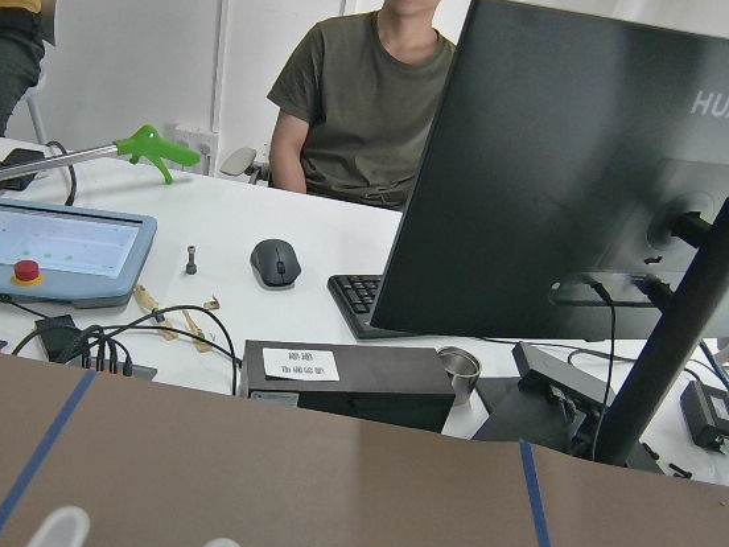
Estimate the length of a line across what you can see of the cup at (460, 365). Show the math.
Real size ≈ 5.9 cm
Edges: (455, 347), (469, 393)
Apparent size = √((469 − 455)² + (393 − 347)²) = 48 px
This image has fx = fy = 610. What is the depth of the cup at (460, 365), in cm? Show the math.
Distance = focal length × real size / apparent size = 610 × 5.9 / 48 = 75.0 cm
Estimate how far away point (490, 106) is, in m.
0.48
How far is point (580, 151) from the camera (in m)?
0.52
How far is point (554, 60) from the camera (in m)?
0.47
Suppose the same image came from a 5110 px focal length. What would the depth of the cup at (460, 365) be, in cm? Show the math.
Distance = focal length × real size / apparent size = 5110 × 5.9 / 48 = 628.1 cm
